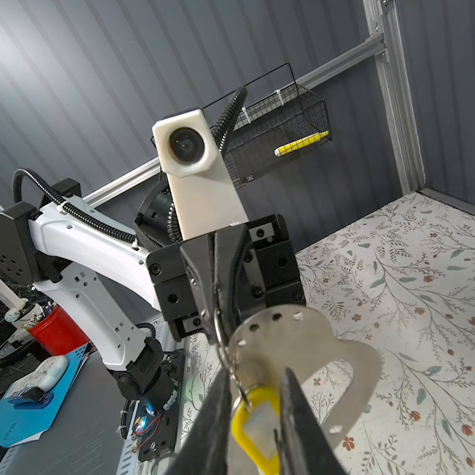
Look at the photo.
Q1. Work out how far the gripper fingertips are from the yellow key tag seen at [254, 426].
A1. The yellow key tag seen at [254, 426] lies roughly 1.4 centimeters from the fingertips.

